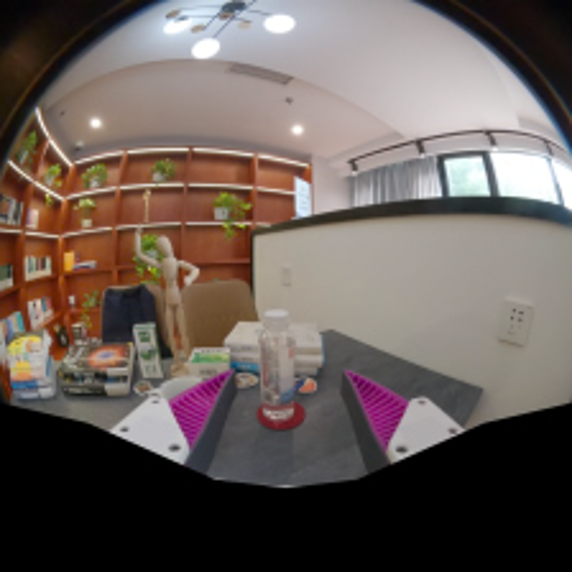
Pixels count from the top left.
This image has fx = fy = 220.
Please report the distance between the lens and the grey tabletop at pixel 320,455.
Answer:
The range from the camera to the grey tabletop at pixel 320,455 is 255 millimetres.
Please report the distance between the lens and the point at 391,356.
Answer:
The range from the camera to the point at 391,356 is 566 millimetres.
Please report the distance between the lens and the small round red coaster at pixel 282,425.
Answer:
The range from the camera to the small round red coaster at pixel 282,425 is 323 millimetres.
Please report the distance between the lens and the point at 210,246.
Answer:
The range from the camera to the point at 210,246 is 2381 millimetres.
Please report the distance between the lens and the point at 310,139.
Answer:
The range from the camera to the point at 310,139 is 2252 millimetres.
Please report the distance between the lens and the point at 238,317.
Answer:
The range from the camera to the point at 238,317 is 1121 millimetres.
How far would I have to move to get from the point at 259,177 to the small round red coaster at pixel 282,425 in a straight line?
Answer:
The point at 259,177 and the small round red coaster at pixel 282,425 sit about 2785 millimetres from each other.
Distance, the grey tabletop at pixel 320,455 to the point at 310,139?
Answer:
Straight-line distance, the grey tabletop at pixel 320,455 to the point at 310,139: 2834 millimetres.
